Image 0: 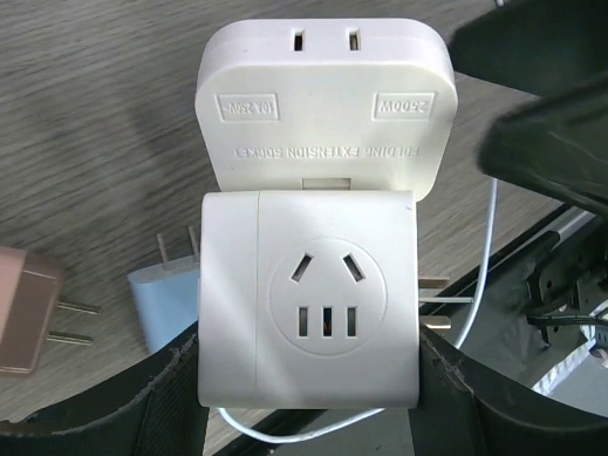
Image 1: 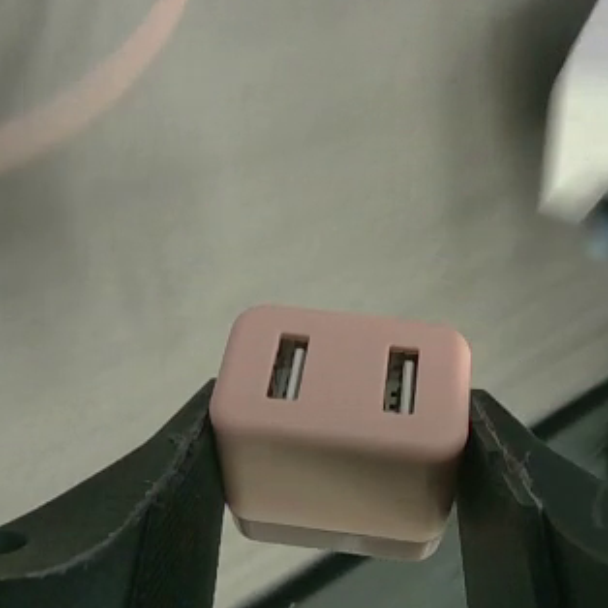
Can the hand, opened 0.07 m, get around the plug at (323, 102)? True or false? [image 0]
true
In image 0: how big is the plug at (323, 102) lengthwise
approx. 0.062 m
